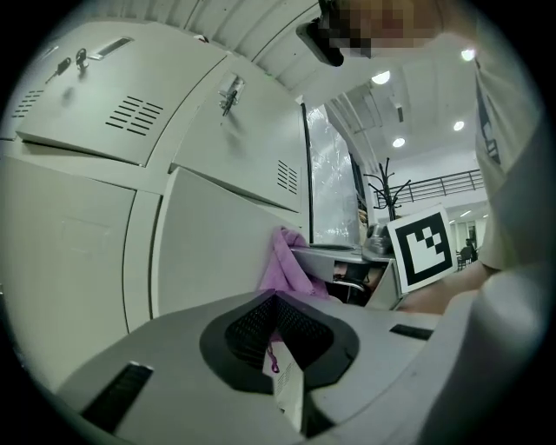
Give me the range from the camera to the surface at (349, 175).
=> 60.4 centimeters.
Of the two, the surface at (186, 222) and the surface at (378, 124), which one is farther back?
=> The surface at (378, 124).
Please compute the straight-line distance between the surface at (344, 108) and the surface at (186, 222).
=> 444.9 centimeters.
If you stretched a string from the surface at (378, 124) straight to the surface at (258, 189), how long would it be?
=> 521.8 centimeters.
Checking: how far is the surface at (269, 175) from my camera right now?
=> 23.4 centimeters.
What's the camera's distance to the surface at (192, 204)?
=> 8.3 centimeters.
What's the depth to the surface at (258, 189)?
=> 21.0 centimeters.
